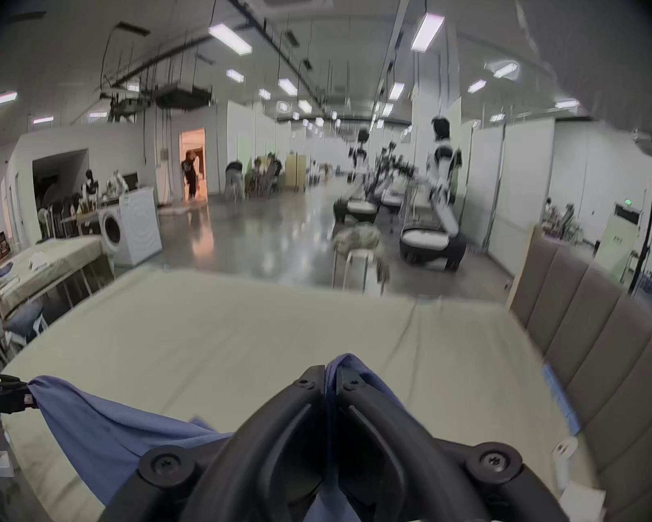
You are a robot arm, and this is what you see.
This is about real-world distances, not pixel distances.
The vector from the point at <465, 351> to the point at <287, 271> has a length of 181 centimetres.
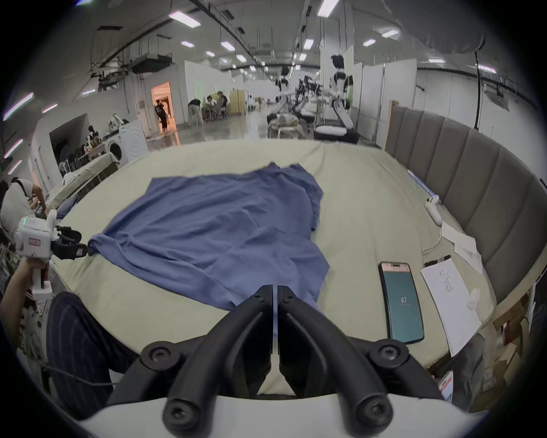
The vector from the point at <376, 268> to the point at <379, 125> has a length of 343 centimetres.
